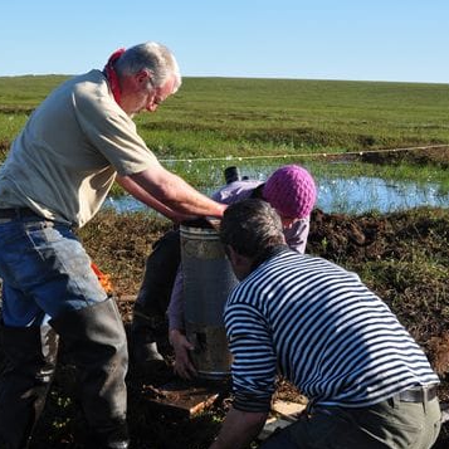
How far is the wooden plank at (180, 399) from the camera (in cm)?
423.4
